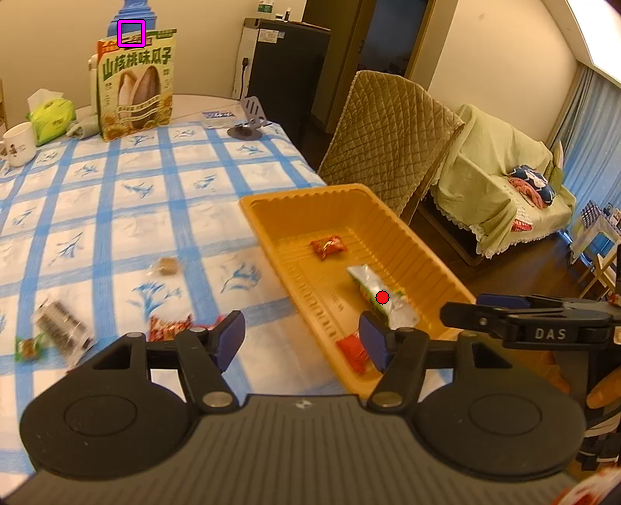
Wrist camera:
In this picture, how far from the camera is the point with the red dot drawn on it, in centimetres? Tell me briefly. Looks like 34.6 cm.
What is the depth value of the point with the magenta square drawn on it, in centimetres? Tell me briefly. Approximately 40.2 cm.
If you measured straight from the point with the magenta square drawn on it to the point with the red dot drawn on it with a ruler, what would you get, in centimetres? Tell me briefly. About 68.7 cm apart.
